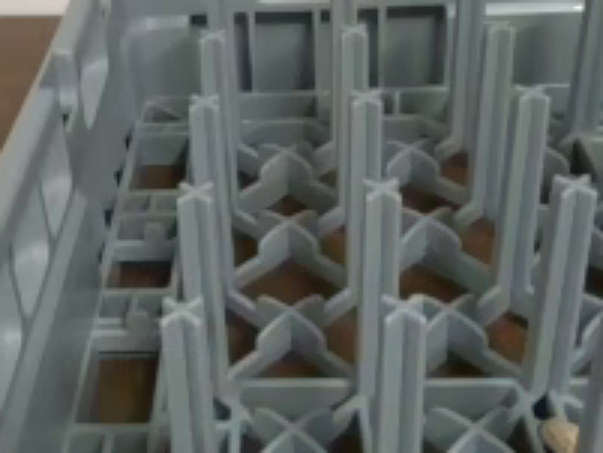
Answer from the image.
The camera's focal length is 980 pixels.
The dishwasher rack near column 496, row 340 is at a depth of 13.9 inches.
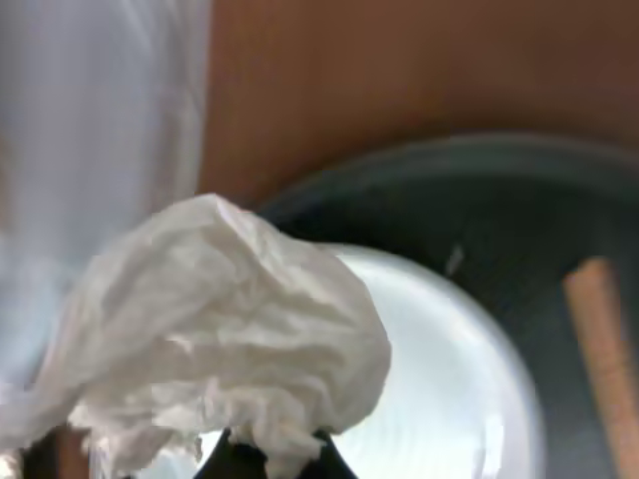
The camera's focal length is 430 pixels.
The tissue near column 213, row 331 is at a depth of 3.9 inches.
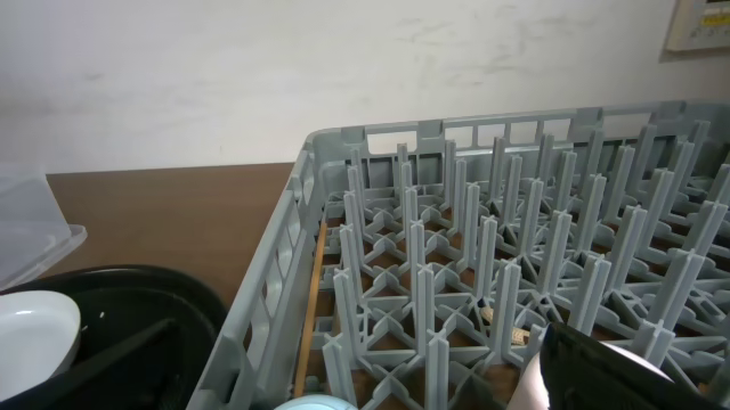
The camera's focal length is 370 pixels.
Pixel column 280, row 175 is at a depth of 23.8 inches.
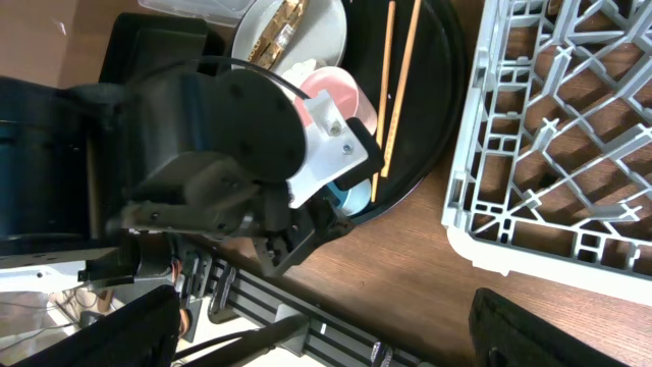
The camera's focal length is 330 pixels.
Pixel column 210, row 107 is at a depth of 5.4 inches.
